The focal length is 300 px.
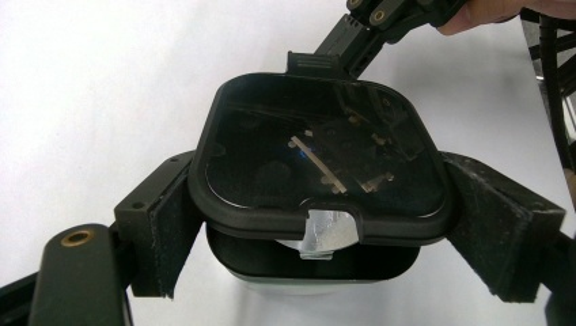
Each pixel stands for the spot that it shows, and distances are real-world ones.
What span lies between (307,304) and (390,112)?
11.8 centimetres

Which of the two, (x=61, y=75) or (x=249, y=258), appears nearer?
(x=249, y=258)

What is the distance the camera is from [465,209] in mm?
83

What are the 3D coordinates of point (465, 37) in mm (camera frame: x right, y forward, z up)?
(165, 273, 117)

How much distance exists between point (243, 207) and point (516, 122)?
0.255 meters

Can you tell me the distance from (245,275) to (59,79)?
0.233 metres

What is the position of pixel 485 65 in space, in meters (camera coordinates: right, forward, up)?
(0.175, 0.259, 0.086)

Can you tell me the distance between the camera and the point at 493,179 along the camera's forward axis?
0.078 metres

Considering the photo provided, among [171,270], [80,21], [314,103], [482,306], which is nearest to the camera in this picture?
[171,270]

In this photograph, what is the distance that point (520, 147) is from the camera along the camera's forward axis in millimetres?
224

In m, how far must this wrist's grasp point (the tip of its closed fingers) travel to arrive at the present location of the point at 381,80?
0.163

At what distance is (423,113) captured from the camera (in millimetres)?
231

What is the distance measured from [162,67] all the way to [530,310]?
299mm

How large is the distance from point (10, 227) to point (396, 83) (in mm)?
281

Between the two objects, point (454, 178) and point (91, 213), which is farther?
point (91, 213)

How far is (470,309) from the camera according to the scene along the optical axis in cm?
17.0

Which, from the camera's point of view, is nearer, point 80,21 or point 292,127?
point 292,127

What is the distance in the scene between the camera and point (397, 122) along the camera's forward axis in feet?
0.323

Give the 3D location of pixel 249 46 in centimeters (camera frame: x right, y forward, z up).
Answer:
(-3.3, 25.0, 9.9)

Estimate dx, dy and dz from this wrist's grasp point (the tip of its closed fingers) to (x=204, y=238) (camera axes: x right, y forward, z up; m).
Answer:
(-0.060, 0.065, -0.043)

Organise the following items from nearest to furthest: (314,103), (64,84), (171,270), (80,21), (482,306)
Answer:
(171,270)
(314,103)
(482,306)
(64,84)
(80,21)

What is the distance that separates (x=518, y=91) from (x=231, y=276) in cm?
27.2

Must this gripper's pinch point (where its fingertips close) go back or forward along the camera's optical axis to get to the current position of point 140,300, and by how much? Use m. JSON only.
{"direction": "forward", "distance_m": 0.048}

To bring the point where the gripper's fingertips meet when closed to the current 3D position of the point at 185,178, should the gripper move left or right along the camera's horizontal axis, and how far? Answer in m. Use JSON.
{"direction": "left", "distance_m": 0.039}

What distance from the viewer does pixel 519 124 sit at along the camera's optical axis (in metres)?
0.233

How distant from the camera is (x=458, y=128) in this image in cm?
22.7

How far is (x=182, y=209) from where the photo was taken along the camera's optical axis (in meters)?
0.082
